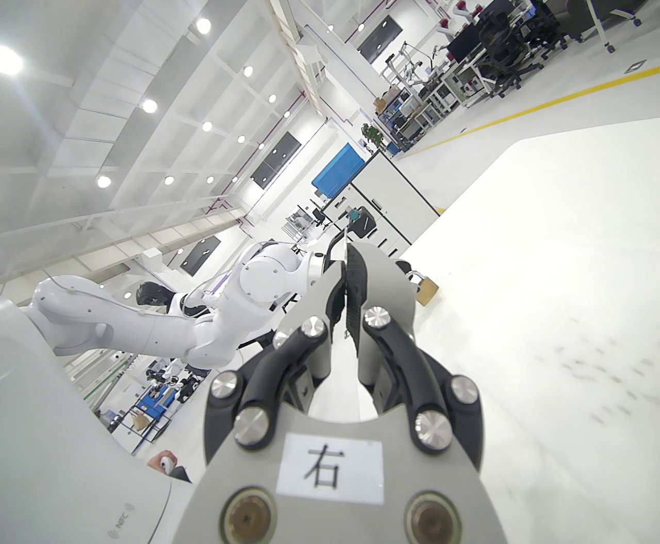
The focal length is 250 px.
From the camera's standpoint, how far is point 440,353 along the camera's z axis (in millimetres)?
333

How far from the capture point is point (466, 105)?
4.586 metres

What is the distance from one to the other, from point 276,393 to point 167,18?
434.9 cm

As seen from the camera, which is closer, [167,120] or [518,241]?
[518,241]

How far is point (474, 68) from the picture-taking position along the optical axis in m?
3.587

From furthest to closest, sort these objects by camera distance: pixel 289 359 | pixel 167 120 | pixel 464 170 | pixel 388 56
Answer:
pixel 388 56, pixel 167 120, pixel 464 170, pixel 289 359

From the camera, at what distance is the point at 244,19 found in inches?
139.40

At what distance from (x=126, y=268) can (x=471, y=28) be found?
710.7 cm

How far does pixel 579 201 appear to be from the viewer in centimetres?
30.6

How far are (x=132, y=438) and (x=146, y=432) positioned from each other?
0.287 m

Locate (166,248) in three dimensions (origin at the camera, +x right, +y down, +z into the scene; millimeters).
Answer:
(-3677, -237, 5241)

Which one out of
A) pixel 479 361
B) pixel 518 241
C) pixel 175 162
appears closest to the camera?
pixel 479 361

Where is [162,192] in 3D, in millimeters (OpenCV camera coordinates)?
(-3465, -1344, 4807)

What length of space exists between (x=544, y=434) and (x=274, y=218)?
6.029 metres

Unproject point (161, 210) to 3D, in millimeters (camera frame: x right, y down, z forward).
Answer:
(-3680, -1034, 5084)

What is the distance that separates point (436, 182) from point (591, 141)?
3.015 metres

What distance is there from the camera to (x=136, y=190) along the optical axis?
4.210 meters

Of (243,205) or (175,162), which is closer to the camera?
(175,162)

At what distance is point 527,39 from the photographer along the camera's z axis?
10.212ft

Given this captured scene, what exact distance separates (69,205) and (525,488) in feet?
17.137

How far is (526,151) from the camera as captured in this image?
0.493 m

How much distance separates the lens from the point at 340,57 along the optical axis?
4.622 m

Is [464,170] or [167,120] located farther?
[167,120]
